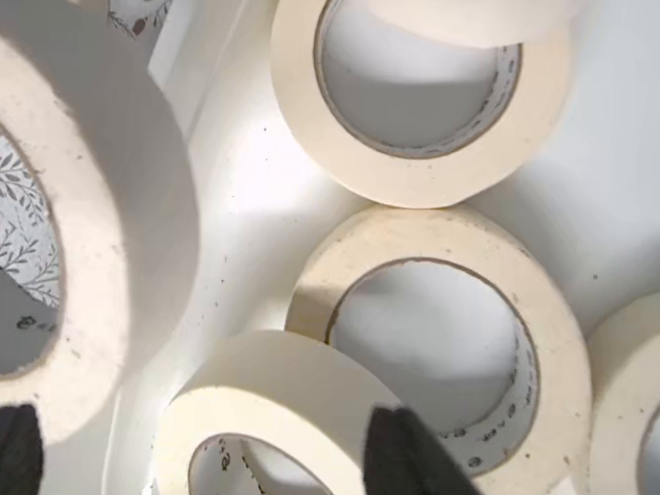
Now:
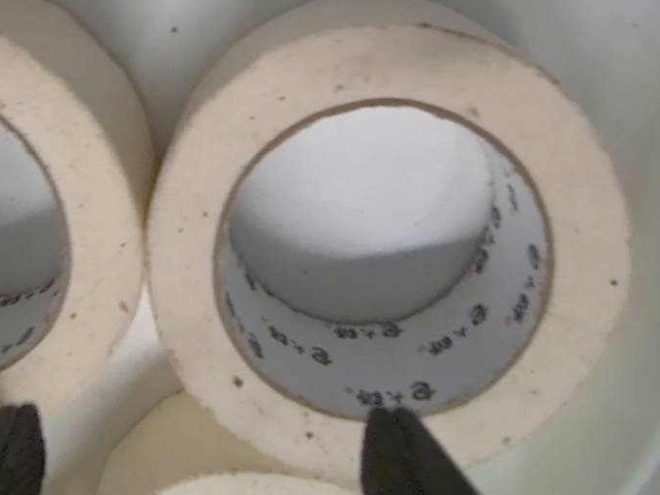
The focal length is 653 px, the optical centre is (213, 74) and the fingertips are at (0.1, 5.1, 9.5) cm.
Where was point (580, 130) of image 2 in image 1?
out of view
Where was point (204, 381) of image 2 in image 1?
out of view
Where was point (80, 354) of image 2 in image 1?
[525, 485]
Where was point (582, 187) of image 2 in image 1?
out of view
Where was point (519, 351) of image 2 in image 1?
out of view
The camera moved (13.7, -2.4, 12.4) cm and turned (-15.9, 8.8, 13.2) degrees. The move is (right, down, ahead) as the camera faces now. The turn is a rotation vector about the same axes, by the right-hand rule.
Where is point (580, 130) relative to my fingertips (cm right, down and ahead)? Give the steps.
Match in image 1: out of view, so can't triangulate
Estimated depth ≈ 15.1 cm
Right of the camera = (x - centre x) * depth / focal length = (580 - 213) * 15.1 / 653 = 8.5 cm
Down from the camera = (y - centre y) * depth / focal length = (130 - 74) * 15.1 / 653 = 1.3 cm
From the fingertips = (right, down, depth) - fingertips = (8.5, 1.3, 15.1) - (0.1, 5.1, 9.5) = (8.4, -3.8, 5.6) cm
Between the fingers? no
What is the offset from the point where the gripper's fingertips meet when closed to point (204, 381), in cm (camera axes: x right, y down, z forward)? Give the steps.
Match in image 1: out of view, so can't triangulate
Estimated depth ≈ 17.7 cm
Right of the camera ≈ -0.2 cm
Down from the camera ≈ 7.8 cm
From the fingertips = (right, down, depth) - fingertips = (-0.2, 7.8, 17.7) - (0.1, 5.1, 9.5) = (-0.3, 2.7, 8.2) cm
Between the fingers? no
